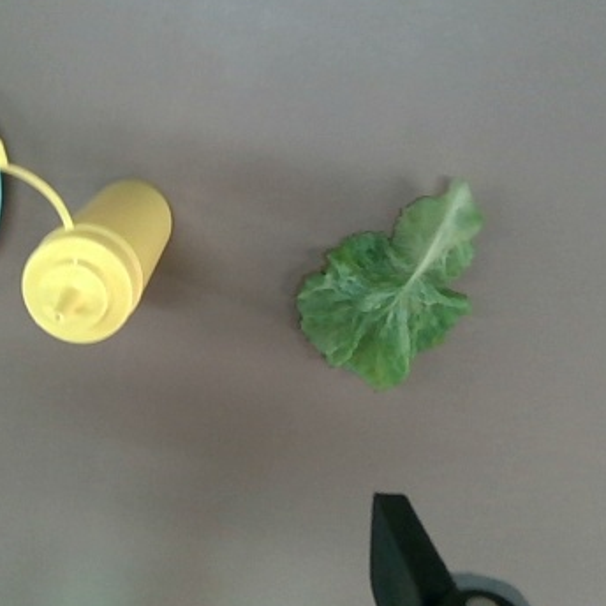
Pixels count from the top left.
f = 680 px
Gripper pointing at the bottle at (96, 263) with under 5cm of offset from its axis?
No.
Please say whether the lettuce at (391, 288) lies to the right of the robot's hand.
Yes.
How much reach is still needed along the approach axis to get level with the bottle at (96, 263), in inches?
8.1in.
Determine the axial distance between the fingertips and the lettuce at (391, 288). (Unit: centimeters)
34.8cm.
